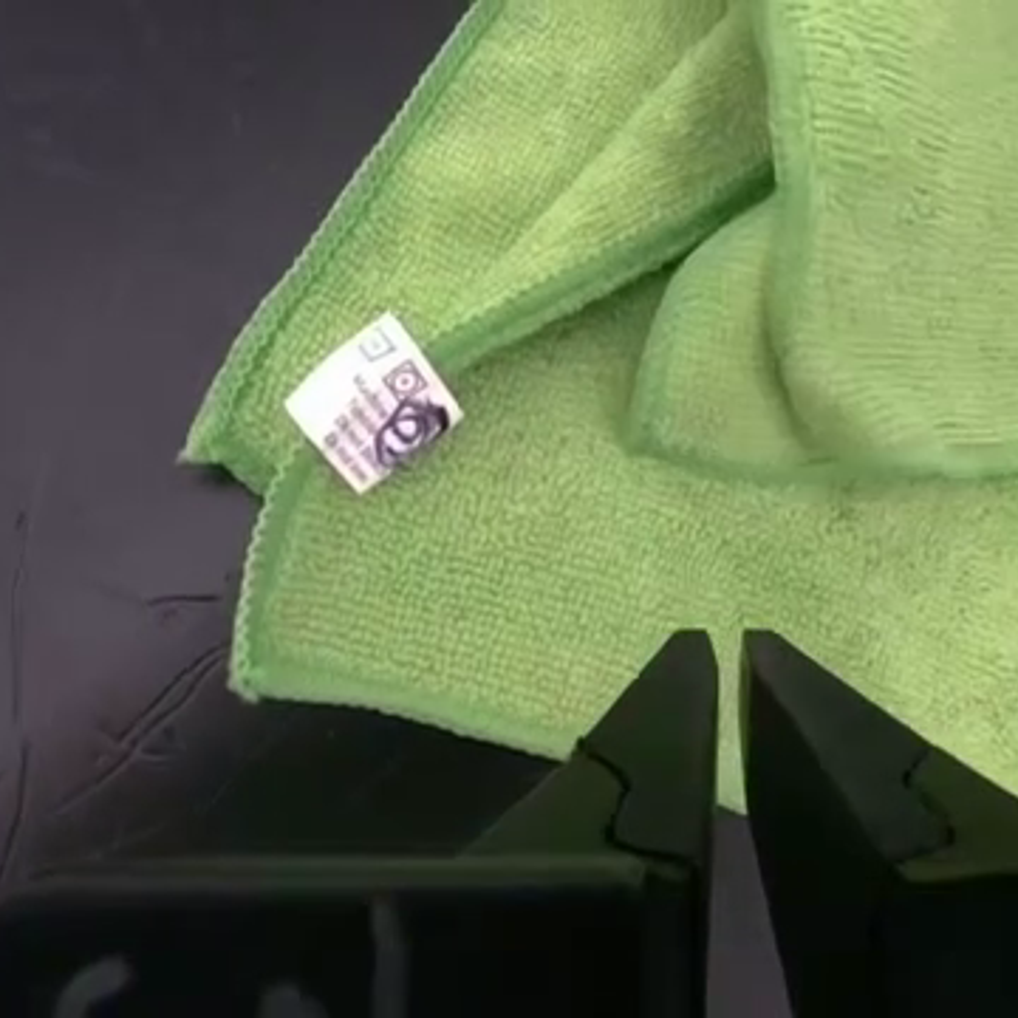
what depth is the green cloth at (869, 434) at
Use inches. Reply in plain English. The range from the camera to the green cloth at (869, 434) is 6.3 inches.
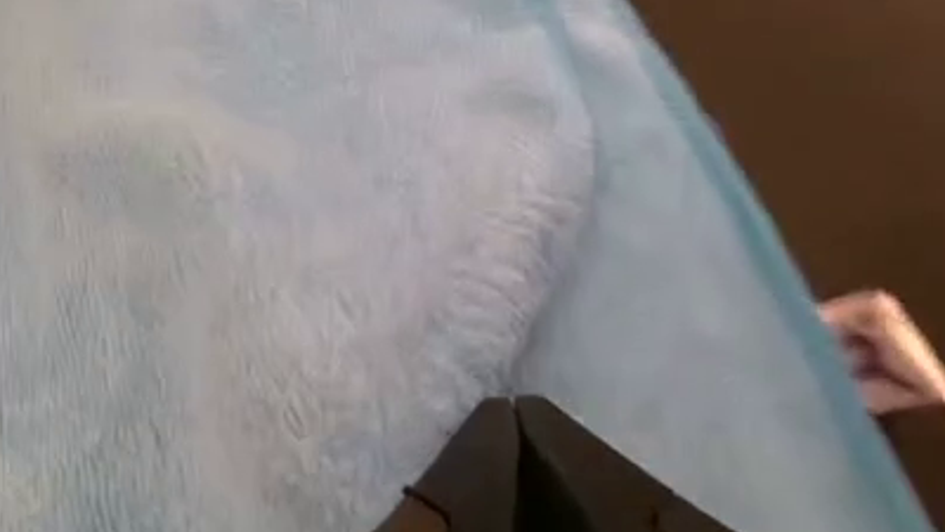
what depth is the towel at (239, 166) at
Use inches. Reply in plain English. The range from the camera to the towel at (239, 166) is 6.4 inches.
